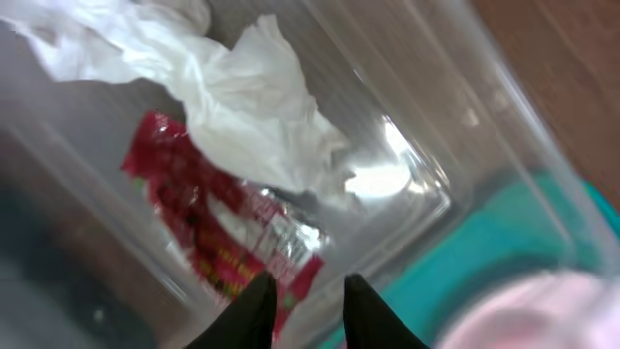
Input: How far off is the crumpled white napkin seen at x=251, y=115 from the spot at pixel x=144, y=318?
Output: 16.3 cm
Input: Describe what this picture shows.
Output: A blurry close-up shows a clear plastic container holding a crumpled white tissue-like item and a shiny red wrapper, with black gripper tips at the bottom edge and teal and pink objects at the lower right.
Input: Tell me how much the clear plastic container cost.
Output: The photo doesn't show what the container cost, so I can't tell.
